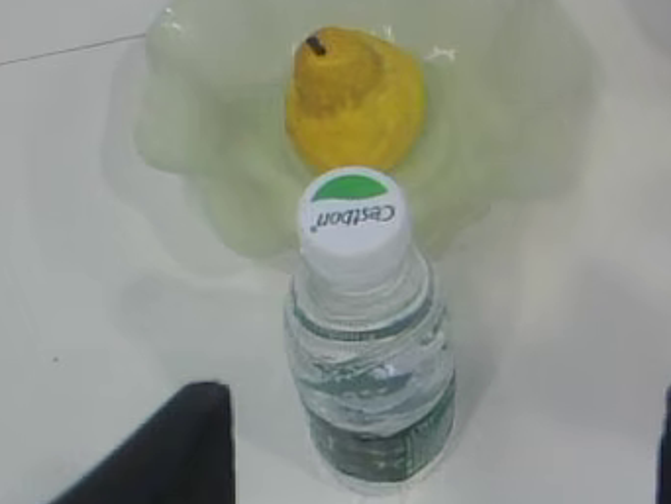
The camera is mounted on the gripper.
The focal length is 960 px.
Tell me the distance between the camera and the pear at (354, 100).
A. 43.7 cm B. 28.1 cm C. 18.0 cm
Answer: A. 43.7 cm
Depth estimate for the green plate at (526, 51), please.
A. 28.6 cm B. 10.3 cm C. 47.7 cm D. 17.2 cm
Answer: C. 47.7 cm
Range to the spot at (53, 193)?
A. 50.5 cm B. 107.5 cm
Answer: A. 50.5 cm
ok so the spot at (499, 416) and the spot at (420, 183), which one is further away from the camera in this shot
A. the spot at (499, 416) B. the spot at (420, 183)
Answer: B. the spot at (420, 183)
What is the distance between the camera and the spot at (50, 250)?
A. 106.8 cm B. 48.7 cm
Answer: B. 48.7 cm
Tell me: the spot at (203, 304) or the spot at (63, 28), which is nearer the camera?
A. the spot at (63, 28) B. the spot at (203, 304)
Answer: B. the spot at (203, 304)
Please report the distance between the lens and the spot at (71, 399).
A. 81.5 cm B. 13.4 cm C. 24.4 cm D. 44.6 cm
Answer: D. 44.6 cm
